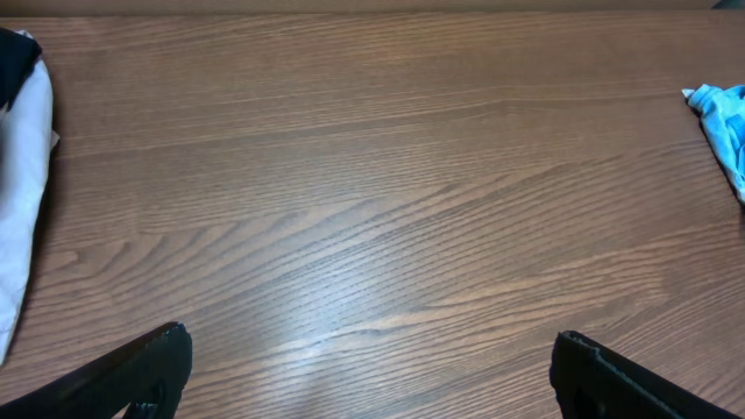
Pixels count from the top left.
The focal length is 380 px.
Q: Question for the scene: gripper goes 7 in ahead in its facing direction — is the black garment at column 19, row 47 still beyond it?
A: Yes.
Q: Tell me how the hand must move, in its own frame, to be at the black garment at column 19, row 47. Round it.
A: Shift 12 in to the left, 2 in up and 11 in forward.
